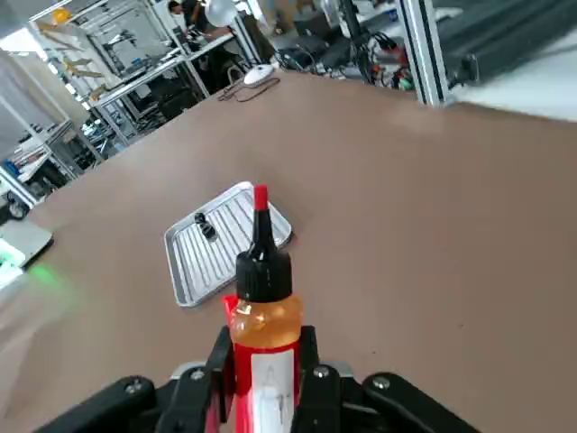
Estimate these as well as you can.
pixel (x=385, y=307) camera distance (centimetres) = 36.1
the bottle seen at (x=262, y=320) camera distance (centimetres) = 12.3
pixel (x=523, y=80) camera distance (centimetres) = 58.7
the tray seen at (x=194, y=262) camera distance (centimetres) = 57.3
pixel (x=407, y=305) camera distance (centimetres) = 35.1
pixel (x=464, y=349) camera distance (centimetres) = 29.5
viewer distance to pixel (x=132, y=325) (centimetres) = 52.4
pixel (x=218, y=297) distance to camera (centimetres) = 48.7
